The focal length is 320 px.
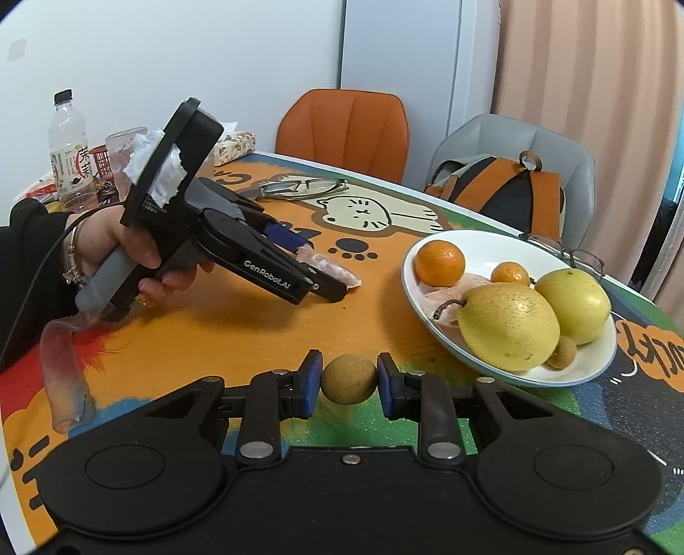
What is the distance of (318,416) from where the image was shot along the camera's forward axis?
182mm

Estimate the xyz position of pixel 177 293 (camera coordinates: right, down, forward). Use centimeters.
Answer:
(-16.1, 1.1, 26.5)

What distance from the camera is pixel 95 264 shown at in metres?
0.185

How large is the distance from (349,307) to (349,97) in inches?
41.01

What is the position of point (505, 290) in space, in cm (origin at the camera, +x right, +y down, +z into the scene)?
(10.1, 0.6, 19.1)

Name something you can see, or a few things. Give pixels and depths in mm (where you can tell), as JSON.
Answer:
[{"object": "water bottle", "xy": [69, 145]}, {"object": "small brown longan", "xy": [349, 379], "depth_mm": 127}, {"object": "white fruit bowl", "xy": [491, 249], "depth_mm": 314}]

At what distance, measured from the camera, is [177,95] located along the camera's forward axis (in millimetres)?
669

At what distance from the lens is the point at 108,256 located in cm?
18.4

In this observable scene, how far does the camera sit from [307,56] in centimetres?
96.2

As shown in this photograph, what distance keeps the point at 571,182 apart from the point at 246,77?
3.211 feet

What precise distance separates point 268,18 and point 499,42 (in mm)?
989

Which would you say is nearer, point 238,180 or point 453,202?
point 238,180

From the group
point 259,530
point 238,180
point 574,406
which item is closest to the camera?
point 259,530

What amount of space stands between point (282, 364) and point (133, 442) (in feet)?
0.548

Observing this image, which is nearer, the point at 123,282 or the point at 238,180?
the point at 123,282

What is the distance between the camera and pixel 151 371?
19.2 cm

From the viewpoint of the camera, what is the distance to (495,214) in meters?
0.632

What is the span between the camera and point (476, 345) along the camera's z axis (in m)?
0.194
